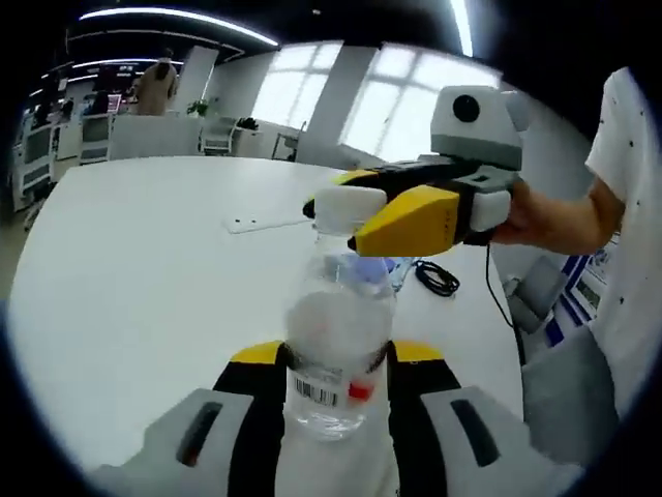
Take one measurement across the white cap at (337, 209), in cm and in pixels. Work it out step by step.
Actual span ≈ 2.7 cm
Edges: (314, 209), (380, 209)
Apparent span = 380 − 314 = 66 px
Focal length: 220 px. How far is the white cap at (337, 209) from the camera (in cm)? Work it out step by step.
Distance from the camera = focal length × actual span ÷ apparent span = 220 × 2.7 ÷ 66 = 9.0 cm
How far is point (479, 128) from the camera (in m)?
0.115
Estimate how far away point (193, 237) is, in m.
0.288
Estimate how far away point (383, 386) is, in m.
0.191
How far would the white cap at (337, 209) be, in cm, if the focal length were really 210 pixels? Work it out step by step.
Distance from the camera = focal length × actual span ÷ apparent span = 210 × 2.7 ÷ 66 = 8.6 cm
